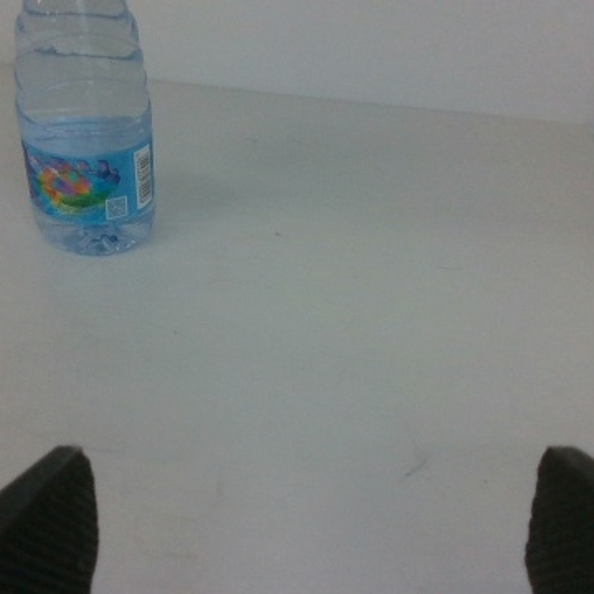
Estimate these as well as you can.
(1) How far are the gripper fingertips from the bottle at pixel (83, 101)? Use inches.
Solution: 11.2
